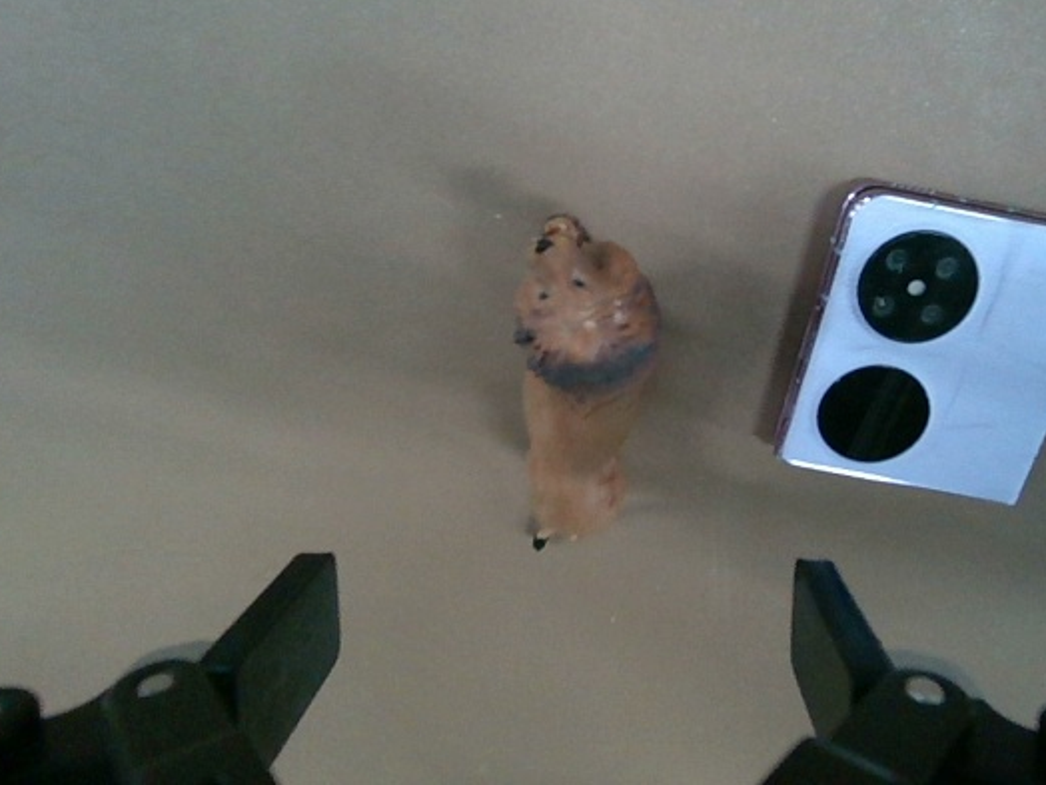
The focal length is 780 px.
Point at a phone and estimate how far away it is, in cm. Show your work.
Location: (957, 310)
Endpoints: (908, 484), (990, 204)
Size in the image = √((990 − 908)² + (484 − 204)²) = 292 px
Physical size ≈ 8.4 cm
Depth = focal length × physical size ÷ size in the image = 780 × 8.4 ÷ 292 = 22.4 cm
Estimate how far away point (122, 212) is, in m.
0.234
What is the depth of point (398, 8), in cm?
20.7
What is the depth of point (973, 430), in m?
0.222
